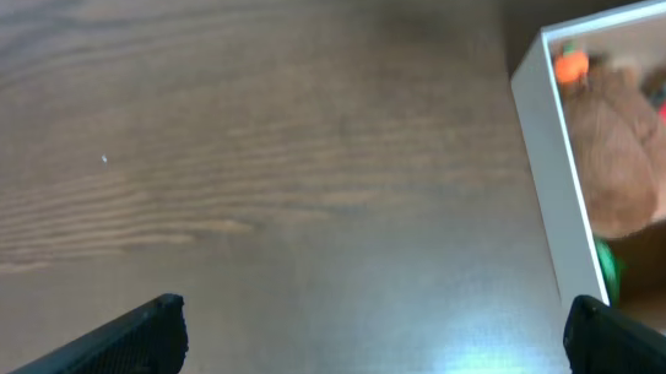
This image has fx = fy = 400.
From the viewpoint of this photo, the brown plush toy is 9.0 inches away.
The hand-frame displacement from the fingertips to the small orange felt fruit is 5.1 inches to the right, 1.0 inches up and 7.5 inches forward.
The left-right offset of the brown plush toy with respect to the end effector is 6.0 inches to the right.
